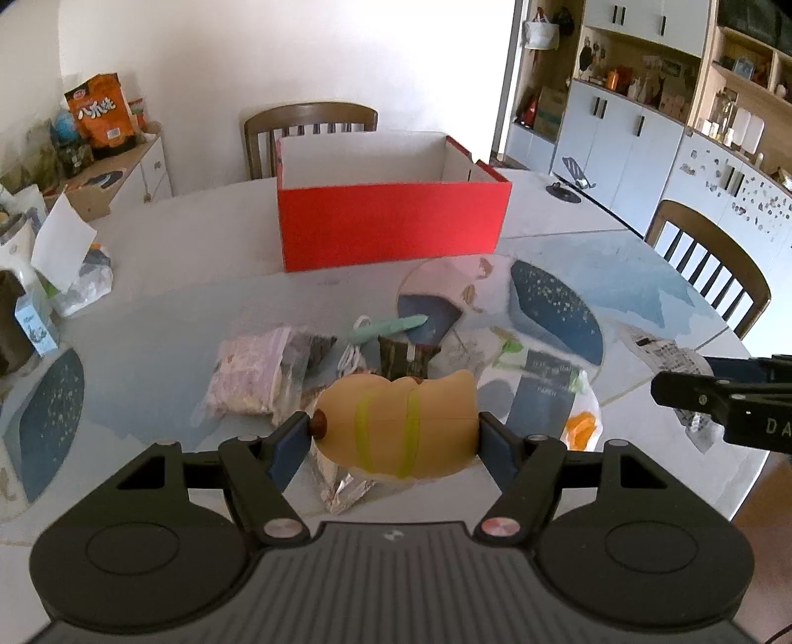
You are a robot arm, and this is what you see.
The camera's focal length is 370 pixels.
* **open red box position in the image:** x=391, y=222
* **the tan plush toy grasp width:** 3.9 cm
